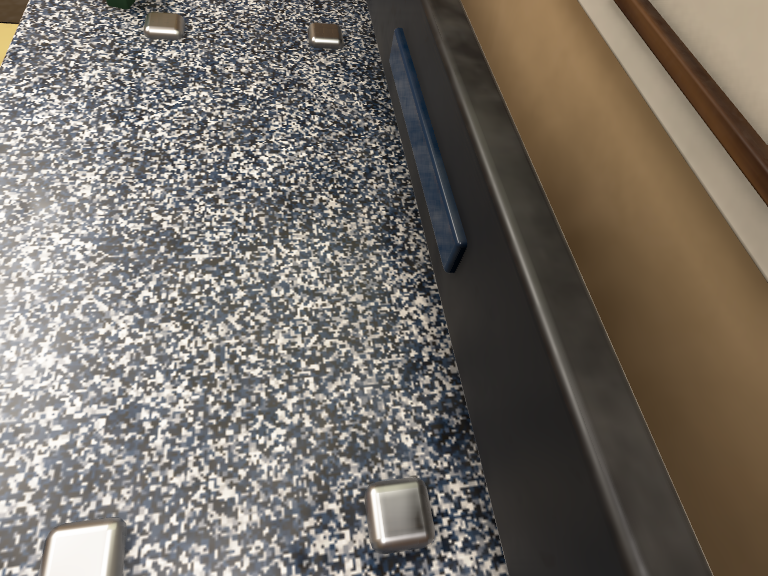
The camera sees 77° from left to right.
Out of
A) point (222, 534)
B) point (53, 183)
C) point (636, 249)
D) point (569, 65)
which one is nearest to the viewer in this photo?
point (222, 534)

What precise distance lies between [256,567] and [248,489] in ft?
0.20

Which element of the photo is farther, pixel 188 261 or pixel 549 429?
pixel 188 261

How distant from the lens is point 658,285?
1.20 metres

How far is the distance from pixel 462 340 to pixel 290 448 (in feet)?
0.64

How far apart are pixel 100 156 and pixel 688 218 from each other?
1163mm

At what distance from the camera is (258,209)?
60.9cm

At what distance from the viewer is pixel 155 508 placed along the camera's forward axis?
1.361 feet

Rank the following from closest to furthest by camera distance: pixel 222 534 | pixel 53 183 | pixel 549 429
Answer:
pixel 549 429 → pixel 222 534 → pixel 53 183

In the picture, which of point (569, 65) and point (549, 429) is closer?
point (549, 429)

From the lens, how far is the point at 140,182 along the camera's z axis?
604 millimetres

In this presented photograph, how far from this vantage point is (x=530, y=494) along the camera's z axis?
0.35 m

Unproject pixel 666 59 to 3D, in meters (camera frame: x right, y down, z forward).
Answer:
(0.449, -0.363, 0.767)

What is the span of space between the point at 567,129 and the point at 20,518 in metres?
1.60

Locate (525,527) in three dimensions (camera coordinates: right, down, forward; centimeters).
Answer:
(10.6, 17.9, 36.1)

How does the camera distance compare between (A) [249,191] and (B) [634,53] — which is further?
(B) [634,53]

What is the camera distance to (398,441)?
0.48 meters

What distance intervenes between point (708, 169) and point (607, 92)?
28.48 inches

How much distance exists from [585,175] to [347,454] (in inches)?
50.73

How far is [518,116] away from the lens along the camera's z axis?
1842 mm

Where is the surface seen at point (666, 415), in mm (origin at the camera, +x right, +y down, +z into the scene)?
(698, 315, 1192)

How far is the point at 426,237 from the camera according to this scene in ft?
1.87

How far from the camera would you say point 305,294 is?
1.813 ft
